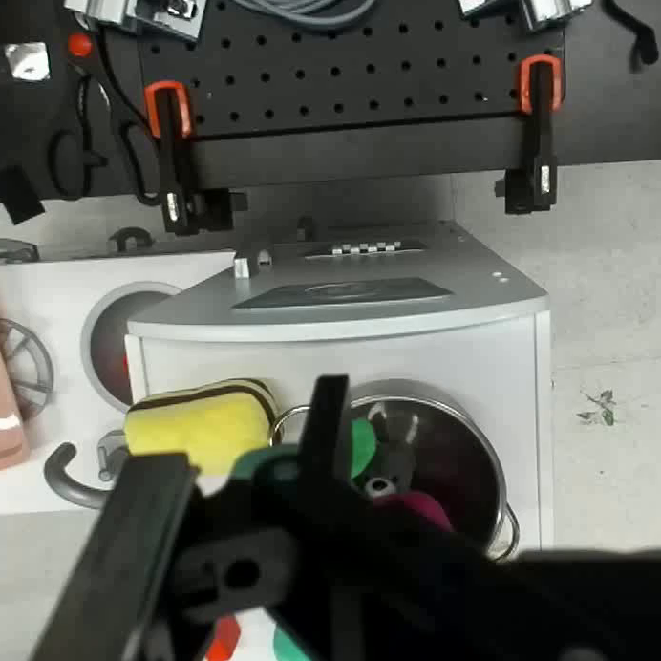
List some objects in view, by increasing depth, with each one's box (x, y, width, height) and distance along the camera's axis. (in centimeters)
1. yellow sponge: [124, 379, 155, 96], 38.4 cm
2. metal pot: [270, 379, 250, 181], 41.2 cm
3. black orange clamp: [144, 80, 63, 155], 49.5 cm
4. black orange clamp: [503, 54, 61, 160], 50.1 cm
5. black scissors: [46, 9, 114, 196], 52.8 cm

